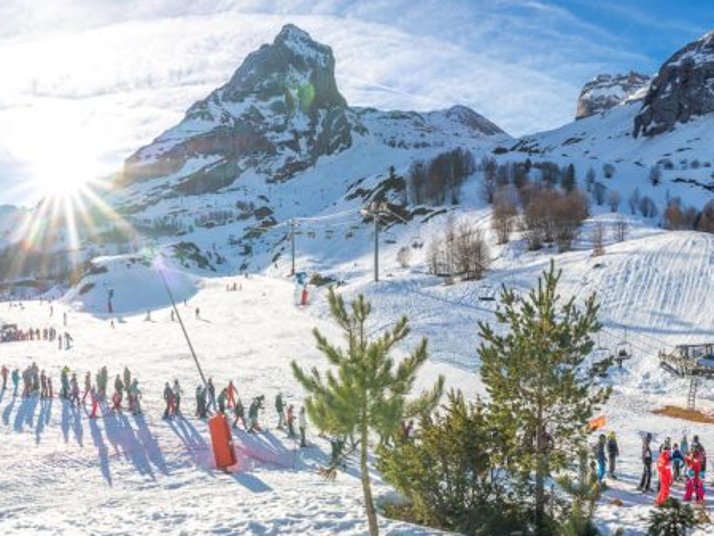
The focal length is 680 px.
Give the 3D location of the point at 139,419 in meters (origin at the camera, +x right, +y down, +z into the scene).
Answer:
(-9.06, 6.35, 28.17)

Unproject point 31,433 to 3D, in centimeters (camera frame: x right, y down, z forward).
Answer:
(-1239, 635, 2580)

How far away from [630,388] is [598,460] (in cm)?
2053

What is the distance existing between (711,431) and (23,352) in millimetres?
41595

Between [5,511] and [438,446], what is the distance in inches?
456

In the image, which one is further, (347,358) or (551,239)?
(551,239)

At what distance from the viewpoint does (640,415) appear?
33.2 m

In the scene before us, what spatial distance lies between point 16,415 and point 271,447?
11.5 m

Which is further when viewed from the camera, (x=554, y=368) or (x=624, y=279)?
(x=624, y=279)

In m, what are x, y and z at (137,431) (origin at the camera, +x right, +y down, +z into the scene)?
(-8.53, 6.43, 26.26)

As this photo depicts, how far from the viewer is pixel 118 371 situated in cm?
3782

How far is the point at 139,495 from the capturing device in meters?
19.1

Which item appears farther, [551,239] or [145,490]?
[551,239]

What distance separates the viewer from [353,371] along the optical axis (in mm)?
11927

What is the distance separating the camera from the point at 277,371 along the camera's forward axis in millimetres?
37940

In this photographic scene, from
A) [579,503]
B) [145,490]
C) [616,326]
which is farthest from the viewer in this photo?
[616,326]

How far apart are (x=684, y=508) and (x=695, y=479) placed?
508 centimetres

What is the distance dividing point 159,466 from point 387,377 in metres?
13.0

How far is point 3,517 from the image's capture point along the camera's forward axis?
17.1m

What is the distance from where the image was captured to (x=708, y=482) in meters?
22.4

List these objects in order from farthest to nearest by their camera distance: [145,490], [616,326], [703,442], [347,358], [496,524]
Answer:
[616,326] → [703,442] → [145,490] → [496,524] → [347,358]

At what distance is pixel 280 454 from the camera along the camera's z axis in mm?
24175

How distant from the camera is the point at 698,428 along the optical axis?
3042 cm
